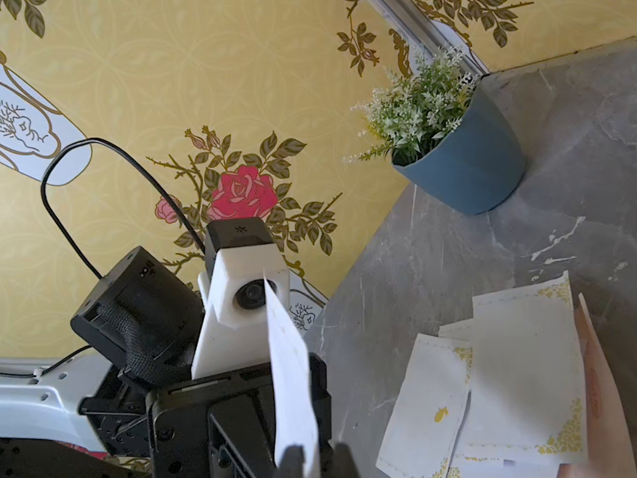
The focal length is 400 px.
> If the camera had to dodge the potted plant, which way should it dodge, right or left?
left
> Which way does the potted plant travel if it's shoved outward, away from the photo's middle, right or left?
right
